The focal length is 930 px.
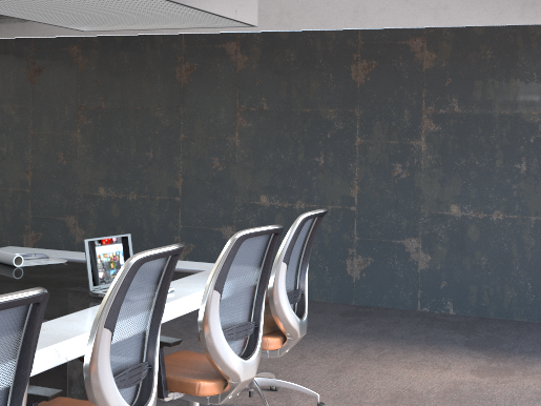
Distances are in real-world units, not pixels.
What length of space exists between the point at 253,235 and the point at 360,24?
15.9 feet

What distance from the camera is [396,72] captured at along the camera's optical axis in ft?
27.8

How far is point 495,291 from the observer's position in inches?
327

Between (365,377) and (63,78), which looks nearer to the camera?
(365,377)

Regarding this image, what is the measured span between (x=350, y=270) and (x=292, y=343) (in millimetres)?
3555

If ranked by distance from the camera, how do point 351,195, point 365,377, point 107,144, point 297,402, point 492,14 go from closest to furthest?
point 297,402, point 365,377, point 492,14, point 351,195, point 107,144

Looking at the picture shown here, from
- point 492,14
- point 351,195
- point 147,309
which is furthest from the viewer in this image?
point 351,195

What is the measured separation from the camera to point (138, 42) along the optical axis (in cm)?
936

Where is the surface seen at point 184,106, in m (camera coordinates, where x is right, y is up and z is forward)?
(-0.86, 0.96, 9.22)

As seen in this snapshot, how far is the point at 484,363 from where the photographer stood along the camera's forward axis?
6.70 meters

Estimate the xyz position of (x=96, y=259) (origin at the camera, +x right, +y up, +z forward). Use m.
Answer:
(-0.88, -0.28, 4.69)

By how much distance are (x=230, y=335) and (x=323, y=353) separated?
8.65ft

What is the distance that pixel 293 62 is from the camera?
8803mm

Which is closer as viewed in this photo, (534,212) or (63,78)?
(534,212)

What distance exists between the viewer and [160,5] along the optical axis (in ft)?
17.7

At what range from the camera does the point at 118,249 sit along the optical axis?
4851mm

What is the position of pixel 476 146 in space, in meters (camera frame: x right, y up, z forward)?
(1.80, 0.50, 8.28)

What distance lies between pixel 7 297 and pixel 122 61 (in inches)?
289

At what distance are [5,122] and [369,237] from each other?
418cm

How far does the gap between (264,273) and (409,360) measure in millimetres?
2556

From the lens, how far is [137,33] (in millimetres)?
9354

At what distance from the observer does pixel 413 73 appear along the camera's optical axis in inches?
332

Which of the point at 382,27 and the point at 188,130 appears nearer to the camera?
the point at 382,27
